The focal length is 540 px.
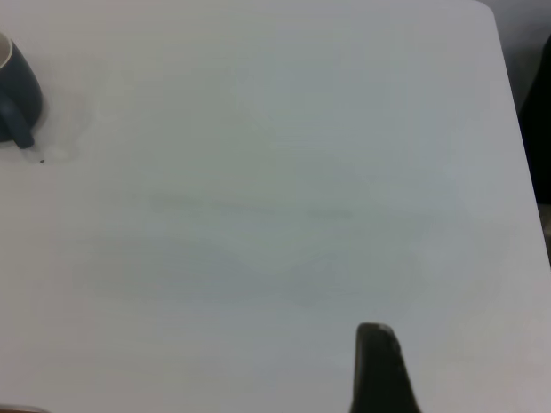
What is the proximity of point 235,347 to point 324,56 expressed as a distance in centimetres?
36.9

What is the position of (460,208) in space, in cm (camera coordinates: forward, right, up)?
(54.8, 18.6, -0.2)

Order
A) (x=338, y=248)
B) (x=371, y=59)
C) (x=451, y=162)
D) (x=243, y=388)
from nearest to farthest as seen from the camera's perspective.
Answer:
(x=243, y=388), (x=338, y=248), (x=451, y=162), (x=371, y=59)

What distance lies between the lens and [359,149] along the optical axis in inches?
22.87

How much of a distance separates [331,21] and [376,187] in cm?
25.2

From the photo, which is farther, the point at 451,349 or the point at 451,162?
the point at 451,162

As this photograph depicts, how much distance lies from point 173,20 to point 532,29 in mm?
596

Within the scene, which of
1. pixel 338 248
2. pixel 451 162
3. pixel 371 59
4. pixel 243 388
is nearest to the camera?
pixel 243 388

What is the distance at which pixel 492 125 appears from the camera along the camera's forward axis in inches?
24.01

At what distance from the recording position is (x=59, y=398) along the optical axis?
432mm

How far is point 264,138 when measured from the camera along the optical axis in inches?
22.91

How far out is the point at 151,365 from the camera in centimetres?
44.9

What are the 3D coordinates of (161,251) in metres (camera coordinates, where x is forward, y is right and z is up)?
(0.504, -0.107, -0.042)

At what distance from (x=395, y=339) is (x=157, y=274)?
21.9 centimetres

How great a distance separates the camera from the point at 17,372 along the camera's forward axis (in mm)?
440

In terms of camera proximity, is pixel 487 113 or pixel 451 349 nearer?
pixel 451 349

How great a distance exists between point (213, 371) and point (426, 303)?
19.9 cm

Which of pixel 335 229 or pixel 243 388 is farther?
pixel 335 229

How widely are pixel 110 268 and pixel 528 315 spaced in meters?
0.379

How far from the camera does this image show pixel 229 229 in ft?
1.706

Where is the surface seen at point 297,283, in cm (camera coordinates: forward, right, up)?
(49.4, 2.0, -7.1)

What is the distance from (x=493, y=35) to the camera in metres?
0.691

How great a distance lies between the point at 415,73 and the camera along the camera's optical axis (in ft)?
2.120
